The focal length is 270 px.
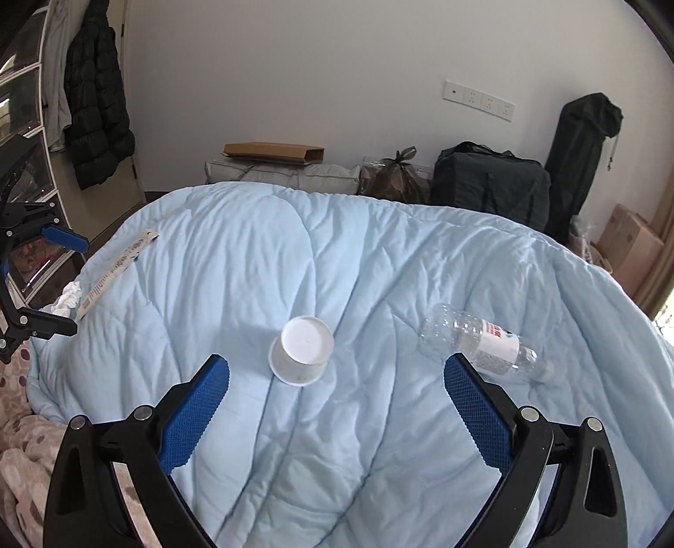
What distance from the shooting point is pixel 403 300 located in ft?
1.19

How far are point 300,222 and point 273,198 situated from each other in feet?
0.31

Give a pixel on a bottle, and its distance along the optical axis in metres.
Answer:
(482,341), 0.265 metres

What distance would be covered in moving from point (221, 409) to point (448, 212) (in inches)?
22.44

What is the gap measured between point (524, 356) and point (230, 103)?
1.51 meters

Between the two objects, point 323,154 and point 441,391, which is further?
point 323,154

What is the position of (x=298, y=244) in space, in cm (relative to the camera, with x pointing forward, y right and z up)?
(37.9, -5.4, 4.2)

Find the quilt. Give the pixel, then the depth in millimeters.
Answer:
(364, 262), 425 millimeters

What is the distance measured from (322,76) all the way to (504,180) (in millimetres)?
883

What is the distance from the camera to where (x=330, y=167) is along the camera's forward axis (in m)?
1.03

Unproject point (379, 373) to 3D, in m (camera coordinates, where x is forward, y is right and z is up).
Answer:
(0.283, 0.048, -0.110)

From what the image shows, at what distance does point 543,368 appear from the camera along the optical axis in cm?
28.4

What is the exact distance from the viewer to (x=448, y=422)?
233 millimetres

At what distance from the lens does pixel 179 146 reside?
1.30m

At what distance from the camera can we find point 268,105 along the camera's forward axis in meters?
1.10

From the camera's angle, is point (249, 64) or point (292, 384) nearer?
point (292, 384)

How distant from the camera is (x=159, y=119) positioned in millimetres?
1190

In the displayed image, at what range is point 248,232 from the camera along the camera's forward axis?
1.220 ft

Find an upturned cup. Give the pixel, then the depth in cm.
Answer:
[302,351], 24.6 cm

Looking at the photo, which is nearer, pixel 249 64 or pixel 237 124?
pixel 249 64
